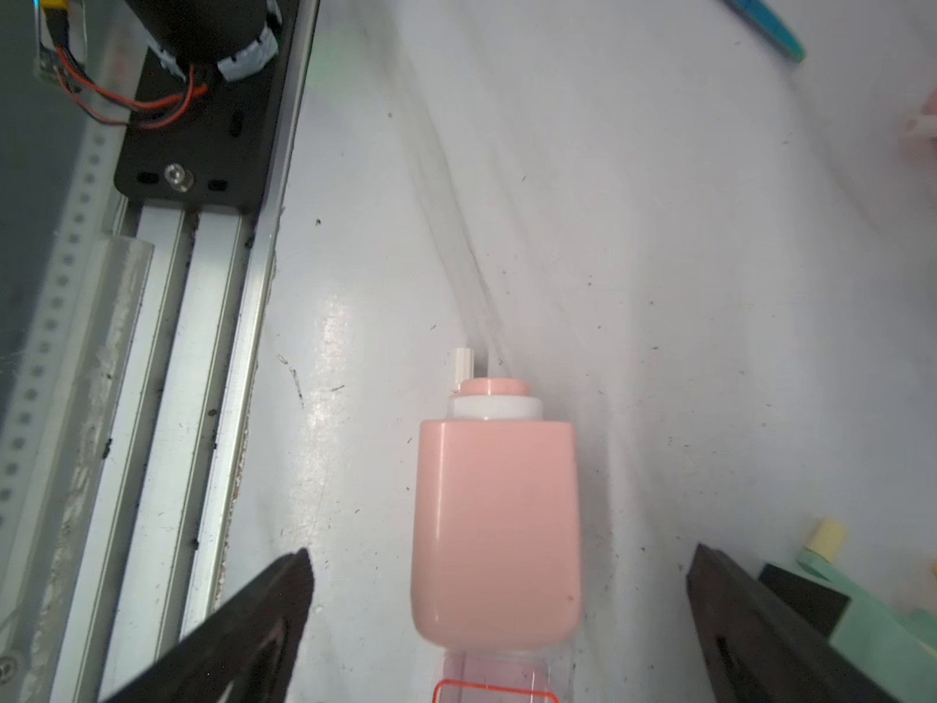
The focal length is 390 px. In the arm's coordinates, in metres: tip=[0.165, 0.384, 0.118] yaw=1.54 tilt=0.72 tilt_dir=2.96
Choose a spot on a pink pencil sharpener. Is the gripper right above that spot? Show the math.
Pink pencil sharpener: pixel (496, 518)
Going straight down, the gripper lands at: (488, 552)
Offset right in the image ≈ 0.002 m
Offset up in the image ≈ 0.009 m
Image right, in the arm's axes = (cos(yaw), sin(yaw)) = (cos(1.54), sin(1.54)) = (0.031, 1.000)
Image up, in the arm's axes = (-sin(yaw), cos(yaw)) = (-1.000, 0.031)
Move = offset right × image right + offset up × image up = 0.002 × (0.031, 1.000) + 0.009 × (-1.000, 0.031) = (-0.009, 0.002) m
Goal = tip + move = (0.165, 0.384) + (-0.009, 0.002) = (0.156, 0.386) m
Length of the move = √((-0.009)² + 0.002²) = 0.009 m
Lined up (within 0.02 m)? 0.009 < 0.02, so yes
